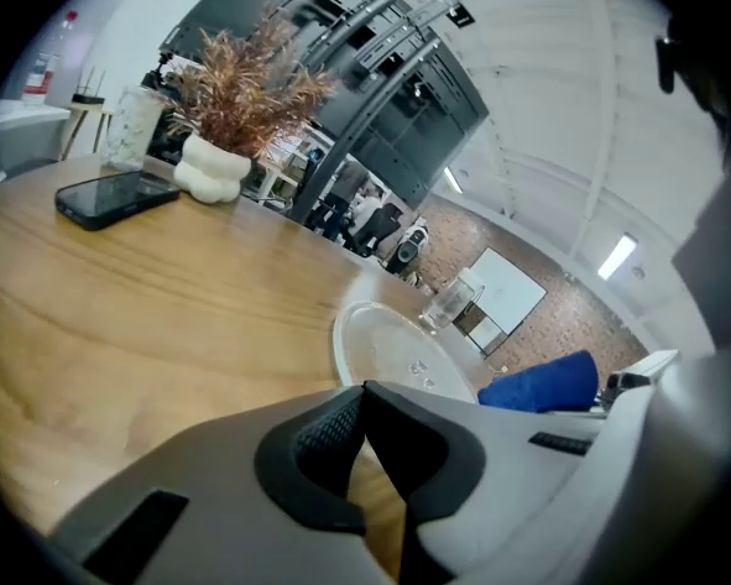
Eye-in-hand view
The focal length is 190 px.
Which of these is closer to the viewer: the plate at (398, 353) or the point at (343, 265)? plate at (398, 353)
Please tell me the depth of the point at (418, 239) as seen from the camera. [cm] 356.1
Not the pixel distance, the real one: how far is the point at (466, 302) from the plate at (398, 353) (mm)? 280
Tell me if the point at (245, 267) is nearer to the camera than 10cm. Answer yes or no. No
